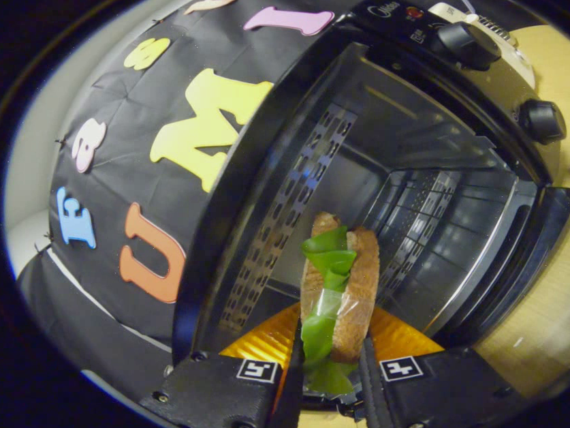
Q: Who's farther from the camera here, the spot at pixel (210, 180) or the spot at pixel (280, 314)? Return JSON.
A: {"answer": "spot at pixel (210, 180)"}
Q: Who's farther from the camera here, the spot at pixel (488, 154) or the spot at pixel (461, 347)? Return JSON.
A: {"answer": "spot at pixel (488, 154)"}
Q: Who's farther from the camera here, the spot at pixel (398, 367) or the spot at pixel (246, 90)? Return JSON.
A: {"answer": "spot at pixel (246, 90)"}
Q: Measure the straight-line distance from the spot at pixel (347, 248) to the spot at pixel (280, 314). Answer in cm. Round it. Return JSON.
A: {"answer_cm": 6}
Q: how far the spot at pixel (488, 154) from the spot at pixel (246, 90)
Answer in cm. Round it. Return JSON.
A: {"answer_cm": 57}
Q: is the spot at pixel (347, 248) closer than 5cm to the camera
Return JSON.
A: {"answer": false}
